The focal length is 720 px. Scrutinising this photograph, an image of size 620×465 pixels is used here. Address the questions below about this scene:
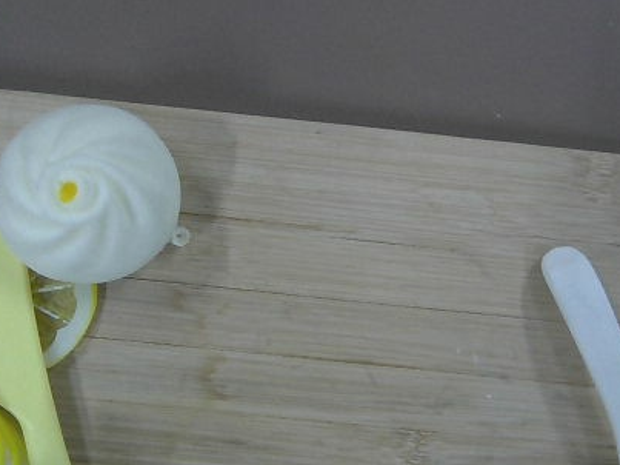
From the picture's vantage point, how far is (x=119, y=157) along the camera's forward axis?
23.1 centimetres

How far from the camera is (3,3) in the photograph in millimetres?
280

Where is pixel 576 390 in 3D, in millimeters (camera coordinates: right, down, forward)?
(101, 60, 266)

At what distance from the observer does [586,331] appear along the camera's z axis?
0.256m

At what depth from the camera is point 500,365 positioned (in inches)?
10.49

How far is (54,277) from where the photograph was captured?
24.4cm

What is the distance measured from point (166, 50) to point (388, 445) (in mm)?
172

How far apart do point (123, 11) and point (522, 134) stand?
0.162 meters

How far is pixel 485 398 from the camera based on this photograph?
0.876ft

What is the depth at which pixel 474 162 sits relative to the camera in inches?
10.41

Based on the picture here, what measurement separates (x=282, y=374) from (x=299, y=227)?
0.055m

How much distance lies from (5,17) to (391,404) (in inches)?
8.15

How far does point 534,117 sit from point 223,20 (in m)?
0.128

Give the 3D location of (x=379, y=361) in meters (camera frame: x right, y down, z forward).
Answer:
(0.026, 0.048, 0.267)

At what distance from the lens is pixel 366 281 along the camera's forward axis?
26.6 cm

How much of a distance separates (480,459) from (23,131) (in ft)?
0.648

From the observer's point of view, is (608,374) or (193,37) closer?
(608,374)

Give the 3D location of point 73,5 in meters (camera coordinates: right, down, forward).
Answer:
(-0.090, -0.087, 0.279)

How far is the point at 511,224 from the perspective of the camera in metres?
0.265
